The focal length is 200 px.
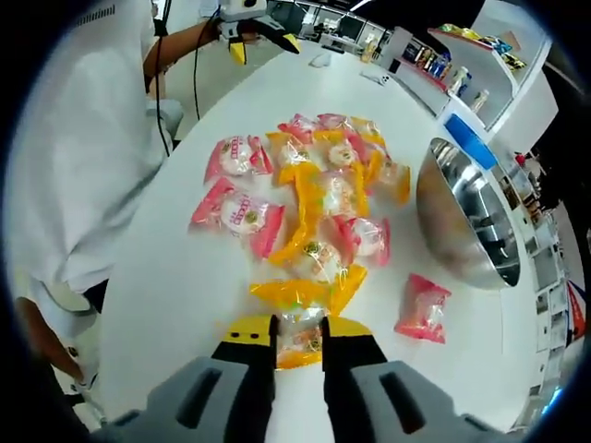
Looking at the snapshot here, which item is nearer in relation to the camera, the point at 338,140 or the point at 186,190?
the point at 186,190

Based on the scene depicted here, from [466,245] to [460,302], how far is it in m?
0.133

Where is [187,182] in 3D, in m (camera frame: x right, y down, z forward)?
(-0.113, -0.039, 0.161)

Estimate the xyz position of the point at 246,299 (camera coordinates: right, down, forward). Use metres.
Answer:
(-0.042, 0.056, 0.129)

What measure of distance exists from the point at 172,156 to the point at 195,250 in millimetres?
119

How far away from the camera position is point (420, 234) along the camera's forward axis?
0.702 ft

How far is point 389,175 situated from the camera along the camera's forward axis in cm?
21.5

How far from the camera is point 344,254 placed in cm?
14.5

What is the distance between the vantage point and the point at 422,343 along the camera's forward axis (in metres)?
0.142

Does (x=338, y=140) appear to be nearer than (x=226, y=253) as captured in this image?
No

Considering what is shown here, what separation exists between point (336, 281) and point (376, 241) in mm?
50

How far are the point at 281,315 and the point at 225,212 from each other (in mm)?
86

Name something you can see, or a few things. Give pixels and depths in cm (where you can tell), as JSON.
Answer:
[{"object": "white shirt", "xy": [83, 157]}, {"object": "bowl", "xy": [466, 221], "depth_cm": 11.0}, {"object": "orange-yellow marshmallow packet", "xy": [301, 343], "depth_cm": 9.8}]

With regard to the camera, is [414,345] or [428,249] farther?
[428,249]

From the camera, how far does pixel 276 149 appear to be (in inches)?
7.61

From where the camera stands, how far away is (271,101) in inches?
10.90

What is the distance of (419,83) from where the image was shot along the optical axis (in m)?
0.747

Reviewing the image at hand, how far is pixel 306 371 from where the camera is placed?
4.40 inches
